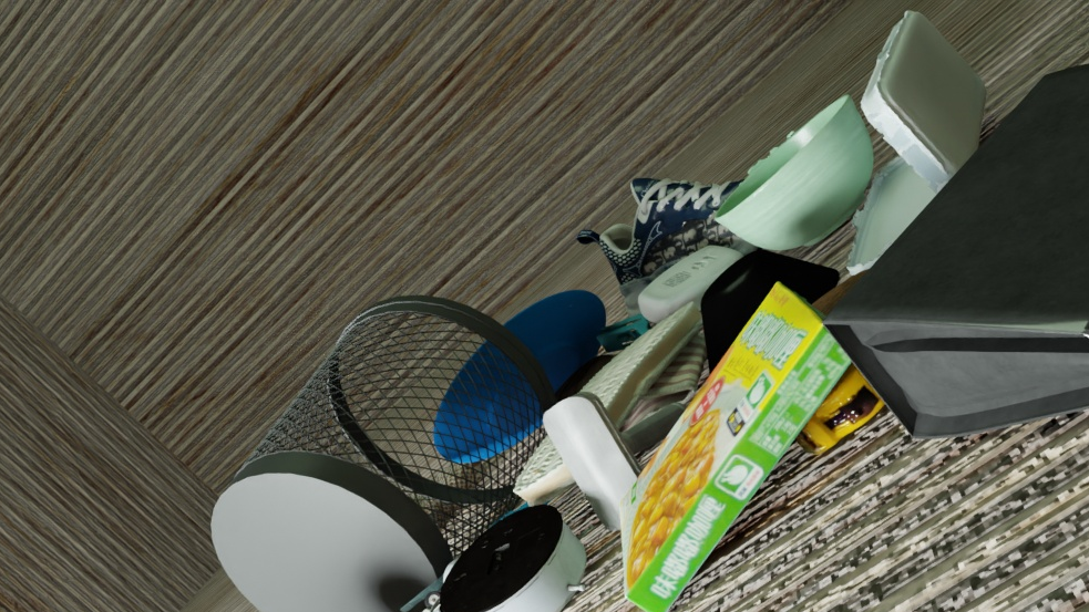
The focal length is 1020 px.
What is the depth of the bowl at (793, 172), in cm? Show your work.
Edge pixels: (728, 230), (864, 120)
Real span parallel to the image plane ~ 15.0 cm
Apparent span = sqrt((864 - 728)**2 + (230 - 120)**2) = 175 px
Depth = focal length * real span / apparent span = 1020 * 15.0 / 175 = 87.4 cm
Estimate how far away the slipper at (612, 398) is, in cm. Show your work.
Edge pixels: (518, 495), (699, 313)
Real span parallel to the image plane ~ 20.0 cm
Apparent span = sqrt((699 - 518)**2 + (495 - 313)**2) = 257 px
Depth = focal length * real span / apparent span = 1020 * 20.0 / 257 = 79.4 cm
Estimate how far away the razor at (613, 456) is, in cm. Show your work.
Edge pixels: (680, 404), (613, 530)
Real span parallel to the image plane ~ 9.6 cm
Apparent span = sqrt((680 - 613)**2 + (530 - 404)**2) = 143 px
Depth = focal length * real span / apparent span = 1020 * 9.6 / 143 = 68.5 cm
